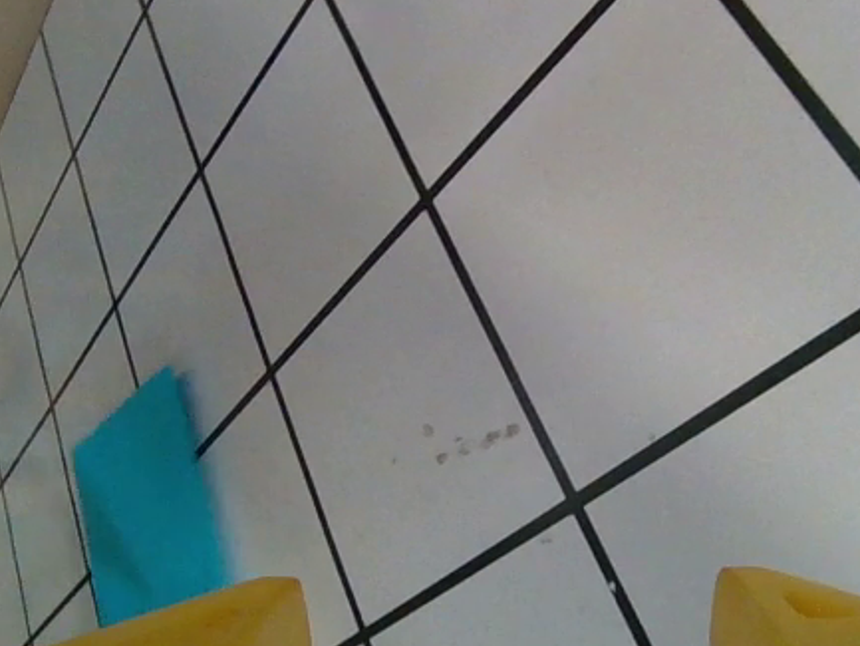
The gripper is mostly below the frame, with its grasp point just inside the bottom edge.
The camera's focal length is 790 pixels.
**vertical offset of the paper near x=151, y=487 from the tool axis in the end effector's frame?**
Down 5.7 in

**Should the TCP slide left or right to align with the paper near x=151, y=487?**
Left

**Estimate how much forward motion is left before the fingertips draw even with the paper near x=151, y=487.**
8.2 in

